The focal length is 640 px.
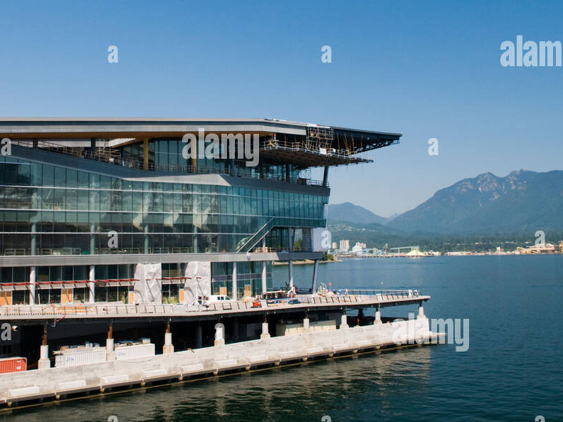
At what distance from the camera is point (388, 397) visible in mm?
57241

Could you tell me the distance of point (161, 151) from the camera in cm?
7755

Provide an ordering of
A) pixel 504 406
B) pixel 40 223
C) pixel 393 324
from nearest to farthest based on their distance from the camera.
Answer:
pixel 504 406, pixel 40 223, pixel 393 324

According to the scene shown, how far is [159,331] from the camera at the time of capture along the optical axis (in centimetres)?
7279

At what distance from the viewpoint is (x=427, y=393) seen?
193 ft

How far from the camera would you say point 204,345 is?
73541mm

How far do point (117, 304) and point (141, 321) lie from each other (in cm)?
426

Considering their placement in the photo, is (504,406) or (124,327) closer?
(504,406)

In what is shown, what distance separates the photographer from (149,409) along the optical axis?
168 ft

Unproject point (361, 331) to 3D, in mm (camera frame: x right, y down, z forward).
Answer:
(9364, 14302, 78264)

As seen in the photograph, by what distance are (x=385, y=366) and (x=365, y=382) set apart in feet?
27.5

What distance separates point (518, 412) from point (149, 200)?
43674 millimetres

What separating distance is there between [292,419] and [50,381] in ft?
65.8

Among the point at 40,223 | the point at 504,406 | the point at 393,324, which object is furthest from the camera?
the point at 393,324

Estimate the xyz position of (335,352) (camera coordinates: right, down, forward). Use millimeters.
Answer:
(6059, 16179, 74954)

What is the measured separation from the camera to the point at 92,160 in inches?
2803

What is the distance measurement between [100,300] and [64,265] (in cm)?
600

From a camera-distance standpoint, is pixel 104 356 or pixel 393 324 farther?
pixel 393 324

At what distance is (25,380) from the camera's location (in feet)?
166

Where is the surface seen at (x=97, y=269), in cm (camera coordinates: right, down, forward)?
(-2081, 663, 7110)

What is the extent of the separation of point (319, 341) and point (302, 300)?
24.6 feet

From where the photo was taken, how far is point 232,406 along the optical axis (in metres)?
52.8
